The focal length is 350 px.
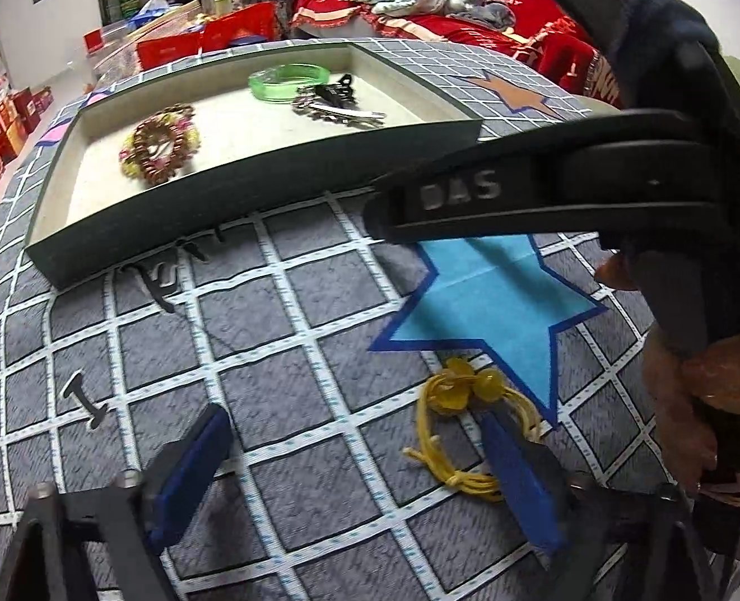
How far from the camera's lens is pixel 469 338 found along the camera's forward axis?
0.148 m

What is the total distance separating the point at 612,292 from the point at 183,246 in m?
0.249

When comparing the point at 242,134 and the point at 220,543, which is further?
the point at 242,134

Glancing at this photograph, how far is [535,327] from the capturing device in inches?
6.12

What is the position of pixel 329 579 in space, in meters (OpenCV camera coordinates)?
(-0.013, 0.093, 0.088)

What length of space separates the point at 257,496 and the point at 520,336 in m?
0.131

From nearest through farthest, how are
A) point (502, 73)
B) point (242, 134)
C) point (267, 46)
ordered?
point (242, 134), point (267, 46), point (502, 73)

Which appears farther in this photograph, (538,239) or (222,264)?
(538,239)

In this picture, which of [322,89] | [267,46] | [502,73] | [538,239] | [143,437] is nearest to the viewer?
[143,437]

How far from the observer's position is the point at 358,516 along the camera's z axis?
0.102 metres

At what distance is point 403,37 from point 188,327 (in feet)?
5.054

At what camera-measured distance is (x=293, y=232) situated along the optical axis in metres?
0.172

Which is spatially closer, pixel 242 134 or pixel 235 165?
pixel 235 165

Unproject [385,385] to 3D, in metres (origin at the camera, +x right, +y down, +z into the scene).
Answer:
(0.006, 0.033, 0.132)

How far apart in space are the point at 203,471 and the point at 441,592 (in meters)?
0.091

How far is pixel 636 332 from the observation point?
6.41 inches

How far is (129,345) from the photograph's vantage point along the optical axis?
126 mm

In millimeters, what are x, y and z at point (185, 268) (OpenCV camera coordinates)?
(-89, -16, 150)

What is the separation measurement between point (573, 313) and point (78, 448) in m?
0.247

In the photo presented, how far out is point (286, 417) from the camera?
0.120m

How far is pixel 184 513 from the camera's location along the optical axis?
0.214ft

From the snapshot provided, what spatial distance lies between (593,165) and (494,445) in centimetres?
8.9

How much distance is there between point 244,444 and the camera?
0.366 feet
